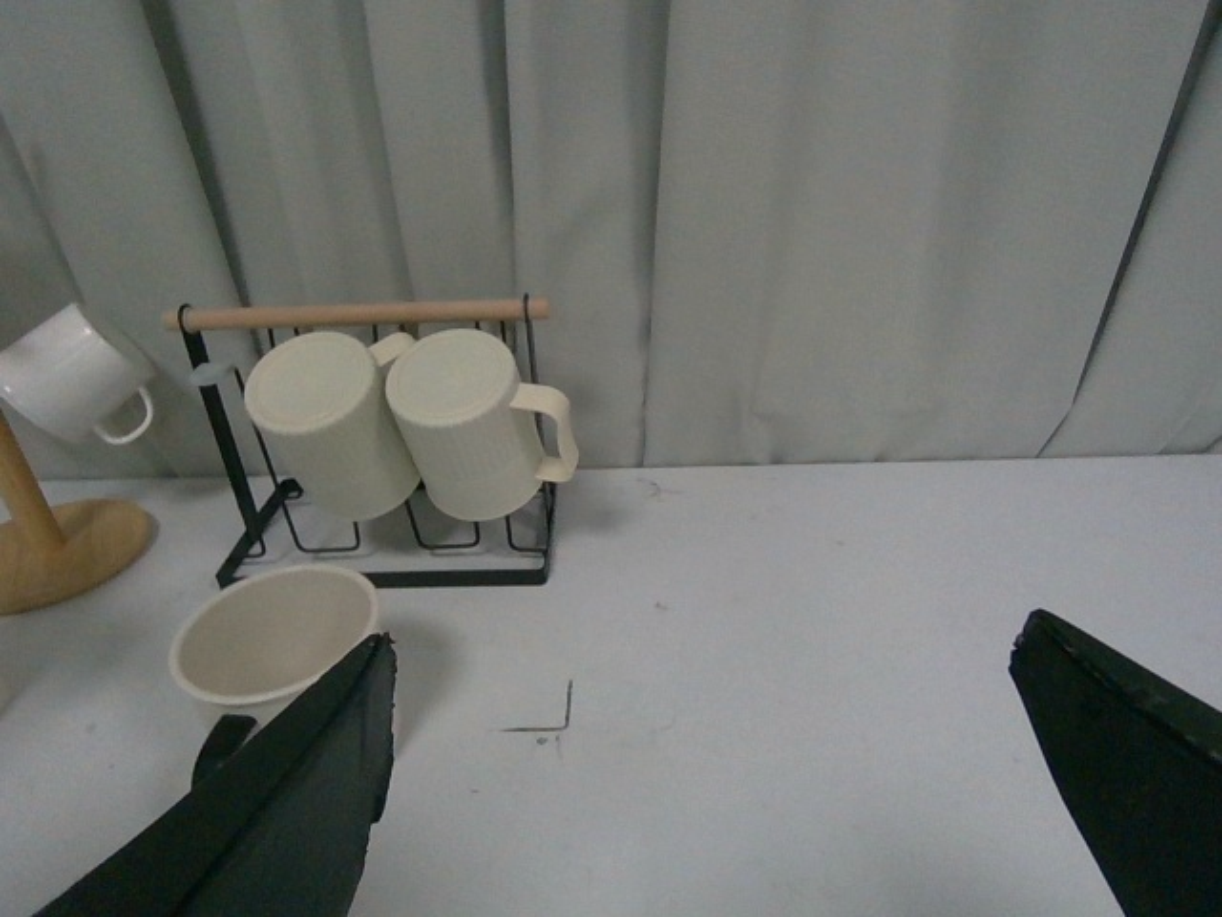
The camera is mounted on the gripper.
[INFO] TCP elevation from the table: 25.9 cm.
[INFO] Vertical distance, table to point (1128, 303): 14.7 cm.
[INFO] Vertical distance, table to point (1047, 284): 16.3 cm.
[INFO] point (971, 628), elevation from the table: 0.0 cm.
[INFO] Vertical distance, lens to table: 33.0 cm.
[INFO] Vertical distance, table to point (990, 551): 0.0 cm.
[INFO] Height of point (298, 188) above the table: 24.2 cm.
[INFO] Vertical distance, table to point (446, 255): 19.4 cm.
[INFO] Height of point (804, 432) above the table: 3.5 cm.
